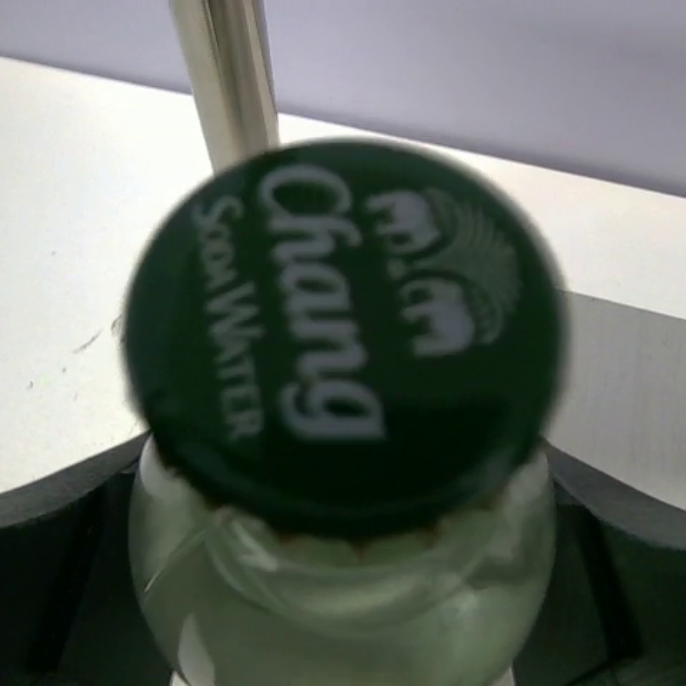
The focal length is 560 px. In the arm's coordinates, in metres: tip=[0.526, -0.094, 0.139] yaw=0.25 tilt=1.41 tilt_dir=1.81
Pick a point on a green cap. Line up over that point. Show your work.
Green cap: pixel (345, 327)
Where the gripper would land: (338, 516)
Error right in the image: about -0.003 m
Error up in the image: about -0.012 m (measured parallel to the ground, though from here the point appears above the landing spot)
Image right, in the arm's axes = (cos(yaw), sin(yaw)) = (cos(0.25), sin(0.25)) = (0.969, 0.247)
Image up, in the arm's axes = (-sin(yaw), cos(yaw)) = (-0.247, 0.969)
Move = error right * image right + error up * image up = -0.003 * (0.969, 0.247) + (-0.012) * (-0.247, 0.969) = (0.000, -0.012) m
Goal = tip + move = (0.526, -0.094) + (0.000, -0.012) = (0.526, -0.106) m
Length of the move = sqrt(0.000^2 + (-0.012)^2) = 0.012 m
Lined up to begin with (within 0.02 m)? 0.012 < 0.02, so yes
